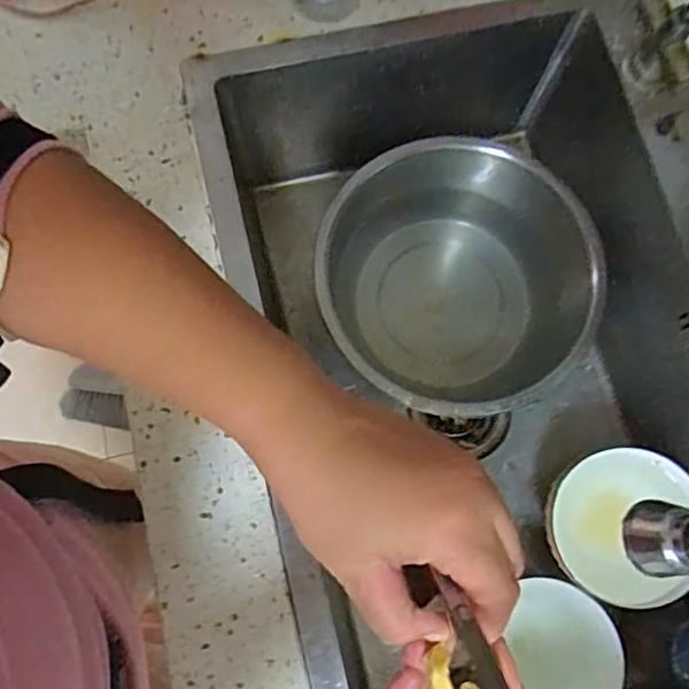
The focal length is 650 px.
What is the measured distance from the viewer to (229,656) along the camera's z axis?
0.460 meters

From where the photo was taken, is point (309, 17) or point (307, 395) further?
point (309, 17)

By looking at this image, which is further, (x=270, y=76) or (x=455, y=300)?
(x=455, y=300)

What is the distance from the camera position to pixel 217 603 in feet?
1.537

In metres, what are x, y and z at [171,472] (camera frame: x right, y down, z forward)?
(-0.131, 0.097, 0.492)

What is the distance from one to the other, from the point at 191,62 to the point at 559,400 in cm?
49.9

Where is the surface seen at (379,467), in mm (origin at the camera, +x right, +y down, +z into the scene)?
(13, 46, 240)

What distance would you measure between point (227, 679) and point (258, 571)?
0.244 ft

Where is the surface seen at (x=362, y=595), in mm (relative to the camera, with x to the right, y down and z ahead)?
(7, 98, 253)

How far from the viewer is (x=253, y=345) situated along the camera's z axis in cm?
26.8

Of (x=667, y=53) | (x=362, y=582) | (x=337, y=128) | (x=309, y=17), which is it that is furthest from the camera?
(x=337, y=128)

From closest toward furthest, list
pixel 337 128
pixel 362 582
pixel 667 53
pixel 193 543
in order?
pixel 362 582 < pixel 193 543 < pixel 667 53 < pixel 337 128

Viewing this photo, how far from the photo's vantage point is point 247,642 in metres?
0.463

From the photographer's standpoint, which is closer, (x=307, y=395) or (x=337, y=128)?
(x=307, y=395)

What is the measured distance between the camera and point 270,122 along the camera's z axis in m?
0.654

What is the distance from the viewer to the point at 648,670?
2.038ft

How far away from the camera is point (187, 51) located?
1.917 feet

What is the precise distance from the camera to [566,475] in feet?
1.992

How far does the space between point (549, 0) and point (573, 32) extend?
1.78 inches

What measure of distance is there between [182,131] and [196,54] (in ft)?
0.258

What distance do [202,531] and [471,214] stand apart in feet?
1.424

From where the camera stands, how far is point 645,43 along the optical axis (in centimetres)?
56.1

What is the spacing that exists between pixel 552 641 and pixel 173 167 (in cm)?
53.7
